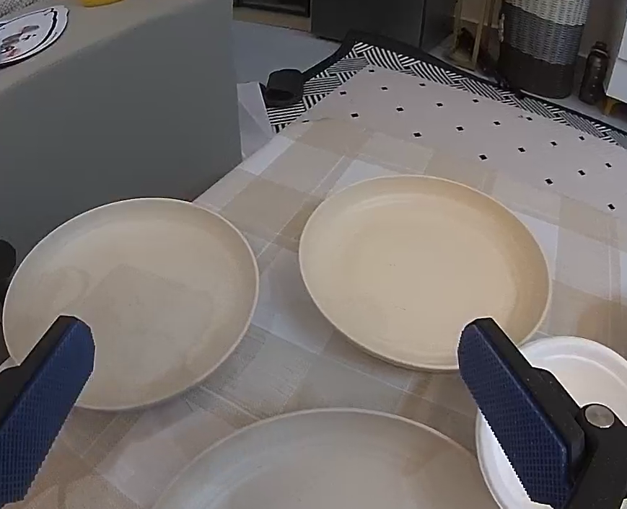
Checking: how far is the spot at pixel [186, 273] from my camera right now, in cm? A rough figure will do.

39

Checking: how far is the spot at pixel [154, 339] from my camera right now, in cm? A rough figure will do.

34

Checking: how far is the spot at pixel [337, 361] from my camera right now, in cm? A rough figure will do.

34

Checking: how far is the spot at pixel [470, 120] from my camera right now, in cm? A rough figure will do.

142

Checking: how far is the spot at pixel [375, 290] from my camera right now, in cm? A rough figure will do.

39

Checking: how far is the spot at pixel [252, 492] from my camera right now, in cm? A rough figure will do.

25

